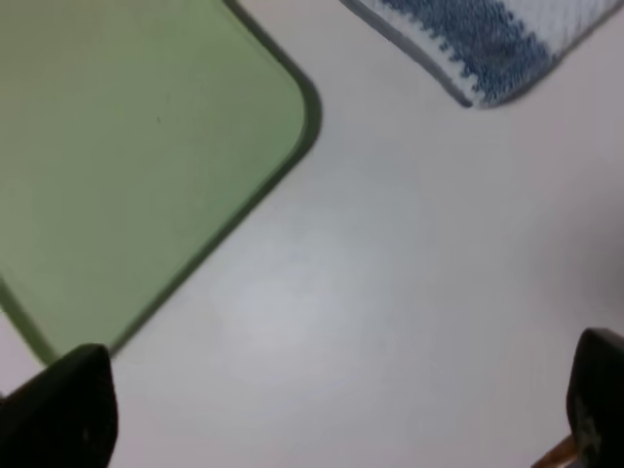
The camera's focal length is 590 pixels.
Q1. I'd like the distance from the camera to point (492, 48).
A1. 31.8 centimeters

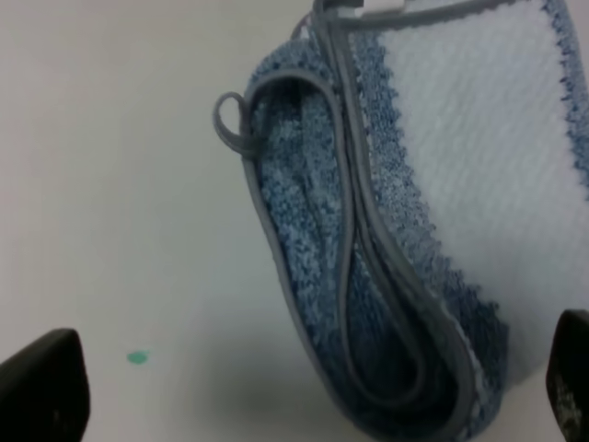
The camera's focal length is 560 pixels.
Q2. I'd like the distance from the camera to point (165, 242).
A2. 26.2 centimeters

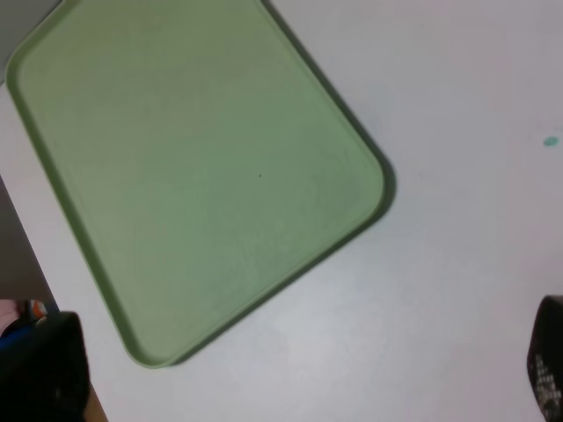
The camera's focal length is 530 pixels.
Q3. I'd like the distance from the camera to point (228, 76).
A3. 46.9 centimeters

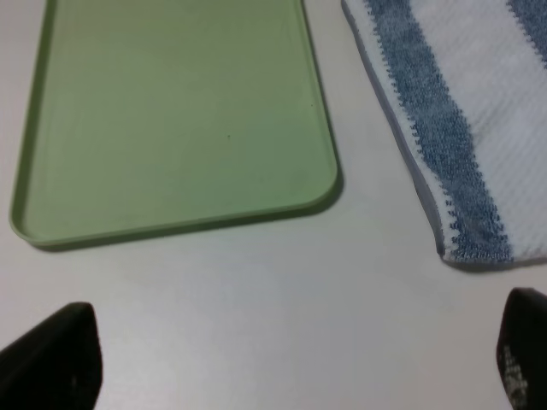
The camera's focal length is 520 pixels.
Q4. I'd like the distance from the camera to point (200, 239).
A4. 40.4 centimeters

